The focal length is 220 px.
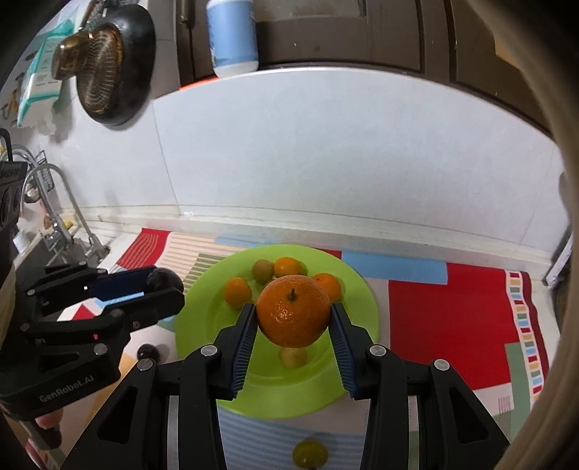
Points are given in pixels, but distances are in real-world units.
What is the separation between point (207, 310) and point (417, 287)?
0.259 m

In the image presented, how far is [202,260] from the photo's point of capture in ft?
1.025

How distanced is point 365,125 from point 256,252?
207mm

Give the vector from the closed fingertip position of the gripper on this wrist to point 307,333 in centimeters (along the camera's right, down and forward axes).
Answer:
(0.6, 0.4, -2.8)

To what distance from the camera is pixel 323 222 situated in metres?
0.293

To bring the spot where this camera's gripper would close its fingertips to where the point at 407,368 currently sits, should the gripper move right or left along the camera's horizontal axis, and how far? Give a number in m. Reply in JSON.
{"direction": "right", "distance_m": 0.041}

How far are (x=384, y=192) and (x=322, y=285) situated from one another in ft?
0.442

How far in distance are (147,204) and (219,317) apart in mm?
281

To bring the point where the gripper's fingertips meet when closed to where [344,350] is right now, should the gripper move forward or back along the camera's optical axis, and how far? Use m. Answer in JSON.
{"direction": "back", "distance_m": 0.050}

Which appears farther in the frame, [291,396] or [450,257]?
[450,257]

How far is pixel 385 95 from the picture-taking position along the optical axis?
174mm

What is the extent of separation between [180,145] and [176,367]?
11.72 inches

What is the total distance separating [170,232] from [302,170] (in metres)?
0.256

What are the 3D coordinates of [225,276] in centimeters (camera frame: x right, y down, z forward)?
(-8.5, 3.5, 27.0)

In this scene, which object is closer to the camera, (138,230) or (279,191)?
(279,191)

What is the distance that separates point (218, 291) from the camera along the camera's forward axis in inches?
10.05

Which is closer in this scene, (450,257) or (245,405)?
(245,405)

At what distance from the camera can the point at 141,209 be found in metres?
0.363

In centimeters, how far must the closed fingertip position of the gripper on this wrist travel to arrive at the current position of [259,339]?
11.0

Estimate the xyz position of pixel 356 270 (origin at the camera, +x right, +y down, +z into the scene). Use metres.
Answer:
(0.081, 0.029, 0.278)

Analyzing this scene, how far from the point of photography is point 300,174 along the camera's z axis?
0.855ft

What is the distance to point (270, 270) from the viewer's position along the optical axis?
26.4 centimetres

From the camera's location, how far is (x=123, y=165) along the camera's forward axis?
0.304 m

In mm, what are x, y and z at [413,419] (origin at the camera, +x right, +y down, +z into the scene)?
(111, 158, 137)

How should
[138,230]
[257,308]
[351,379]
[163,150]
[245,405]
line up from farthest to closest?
[138,230]
[163,150]
[245,405]
[257,308]
[351,379]

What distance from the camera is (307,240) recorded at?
0.303 metres

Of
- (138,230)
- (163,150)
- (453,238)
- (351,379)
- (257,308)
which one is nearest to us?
(351,379)
